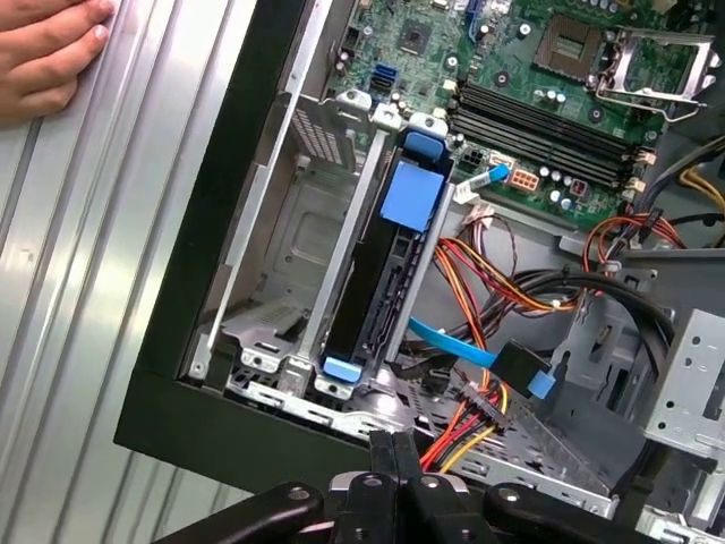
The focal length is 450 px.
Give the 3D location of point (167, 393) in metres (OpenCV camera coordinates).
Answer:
(-0.083, 0.049, 0.188)

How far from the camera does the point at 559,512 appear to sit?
0.099 metres

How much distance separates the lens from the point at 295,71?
0.187 meters

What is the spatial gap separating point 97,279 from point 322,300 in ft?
0.836

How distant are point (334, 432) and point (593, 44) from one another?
33.2 cm

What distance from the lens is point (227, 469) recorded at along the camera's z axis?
191mm

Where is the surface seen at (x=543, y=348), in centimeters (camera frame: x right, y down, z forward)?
(14.5, 5.7, 35.9)

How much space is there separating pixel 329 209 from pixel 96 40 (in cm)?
22.2

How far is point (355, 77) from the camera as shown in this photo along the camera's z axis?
33.5 centimetres

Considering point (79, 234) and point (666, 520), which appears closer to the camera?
point (666, 520)

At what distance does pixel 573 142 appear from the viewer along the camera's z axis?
330 mm

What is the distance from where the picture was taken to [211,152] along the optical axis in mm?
183

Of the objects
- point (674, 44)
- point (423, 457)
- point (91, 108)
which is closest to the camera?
point (423, 457)

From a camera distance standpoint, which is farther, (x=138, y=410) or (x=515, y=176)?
(x=515, y=176)

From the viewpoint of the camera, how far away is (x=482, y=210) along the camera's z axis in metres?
0.339

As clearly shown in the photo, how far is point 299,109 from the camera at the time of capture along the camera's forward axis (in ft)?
0.721

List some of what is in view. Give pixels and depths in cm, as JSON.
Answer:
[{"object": "disk", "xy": [385, 285], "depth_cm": 20.5}]

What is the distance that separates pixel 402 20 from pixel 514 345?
280 mm
